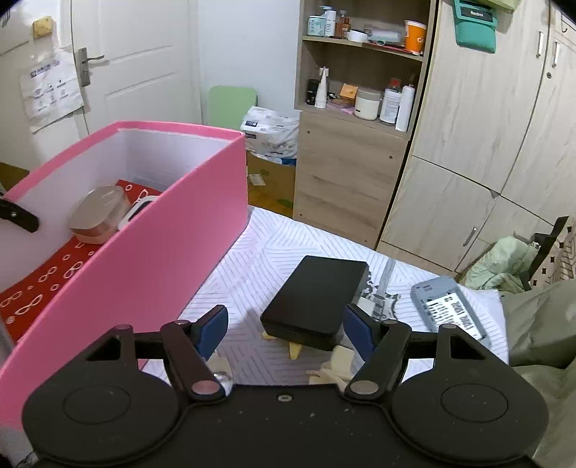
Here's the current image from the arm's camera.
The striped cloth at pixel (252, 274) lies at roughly 10.0 inches from the camera.
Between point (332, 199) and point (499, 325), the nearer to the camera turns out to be point (499, 325).
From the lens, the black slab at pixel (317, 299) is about 7.6 inches away.
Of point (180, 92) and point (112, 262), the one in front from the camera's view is point (112, 262).
